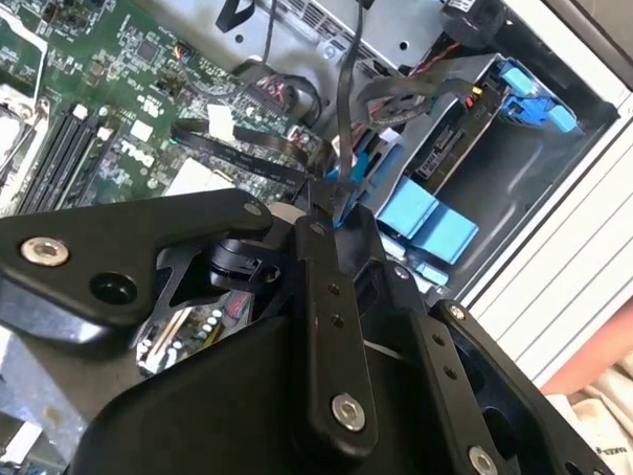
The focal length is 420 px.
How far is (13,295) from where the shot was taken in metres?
0.06

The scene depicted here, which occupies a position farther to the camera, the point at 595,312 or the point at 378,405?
the point at 595,312

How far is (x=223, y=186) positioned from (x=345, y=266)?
0.720 ft

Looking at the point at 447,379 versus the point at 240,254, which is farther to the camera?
the point at 240,254

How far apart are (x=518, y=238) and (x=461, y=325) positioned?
0.427 ft

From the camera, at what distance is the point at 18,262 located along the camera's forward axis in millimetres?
63

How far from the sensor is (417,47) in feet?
0.79

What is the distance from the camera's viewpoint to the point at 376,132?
0.883 ft

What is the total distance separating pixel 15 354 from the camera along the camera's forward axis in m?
0.06

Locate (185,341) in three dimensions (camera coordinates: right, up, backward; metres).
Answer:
(-0.120, -0.095, -0.380)

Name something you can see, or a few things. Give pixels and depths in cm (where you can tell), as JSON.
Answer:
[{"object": "disk", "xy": [432, 218], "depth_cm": 23.1}, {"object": "black wire", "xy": [346, 107]}]

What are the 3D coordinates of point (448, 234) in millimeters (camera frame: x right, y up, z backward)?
(72, 1, -225)

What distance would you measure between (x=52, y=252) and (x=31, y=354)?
0.02 m

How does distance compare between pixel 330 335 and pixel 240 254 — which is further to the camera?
pixel 240 254

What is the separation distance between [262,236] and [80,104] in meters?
0.27

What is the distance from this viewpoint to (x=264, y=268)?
0.351ft

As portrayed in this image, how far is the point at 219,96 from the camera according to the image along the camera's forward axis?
0.31 m

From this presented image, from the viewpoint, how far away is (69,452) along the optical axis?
62 mm
